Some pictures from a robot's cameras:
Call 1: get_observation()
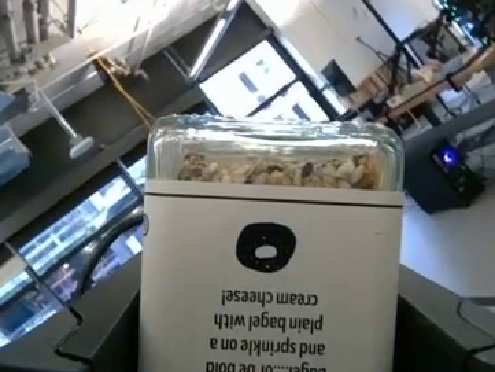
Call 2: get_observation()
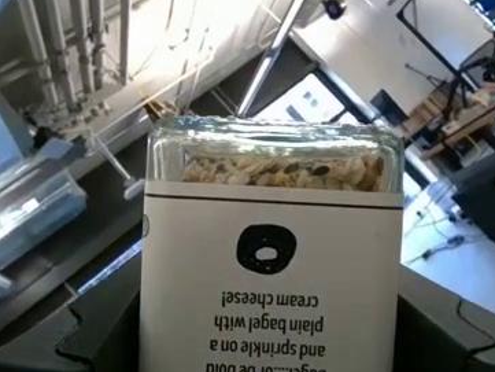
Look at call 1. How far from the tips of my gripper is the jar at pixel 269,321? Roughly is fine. 4 cm.
